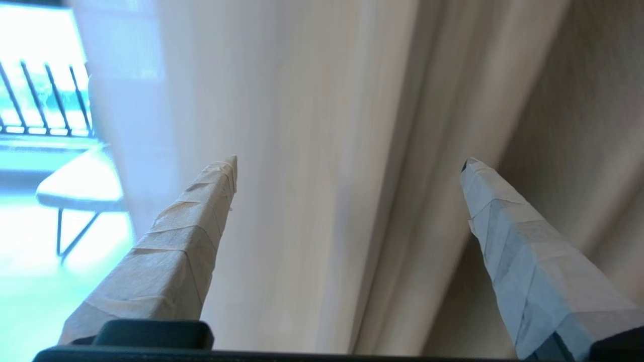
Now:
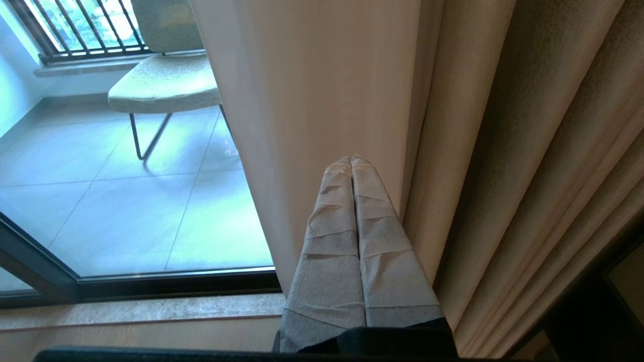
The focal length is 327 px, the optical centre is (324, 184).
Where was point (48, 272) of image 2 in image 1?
out of view
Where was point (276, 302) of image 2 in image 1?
out of view
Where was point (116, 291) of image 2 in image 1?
out of view
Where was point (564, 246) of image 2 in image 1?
out of view
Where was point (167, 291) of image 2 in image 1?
out of view
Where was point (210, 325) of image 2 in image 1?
out of view
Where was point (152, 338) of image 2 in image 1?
out of view
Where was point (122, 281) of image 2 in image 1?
out of view
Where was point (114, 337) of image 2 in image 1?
out of view
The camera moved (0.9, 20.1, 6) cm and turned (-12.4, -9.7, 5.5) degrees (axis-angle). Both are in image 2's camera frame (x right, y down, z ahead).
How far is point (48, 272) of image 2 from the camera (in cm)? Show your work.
Same point in image 1: out of view, so can't triangulate
Depth ≈ 105.6 cm
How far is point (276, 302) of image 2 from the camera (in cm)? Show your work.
Same point in image 1: out of view, so can't triangulate
Depth ≈ 113.1 cm
